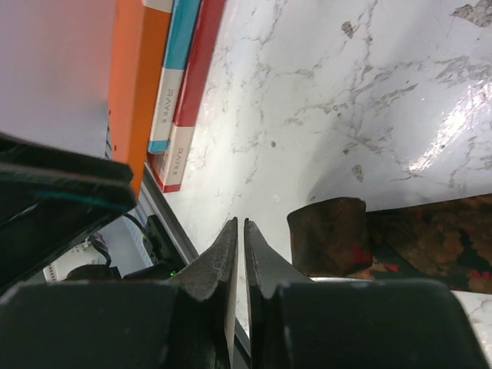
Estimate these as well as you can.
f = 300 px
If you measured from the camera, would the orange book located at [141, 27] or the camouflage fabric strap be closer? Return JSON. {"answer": "camouflage fabric strap"}
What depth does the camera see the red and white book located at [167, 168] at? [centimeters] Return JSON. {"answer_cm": 34.4}
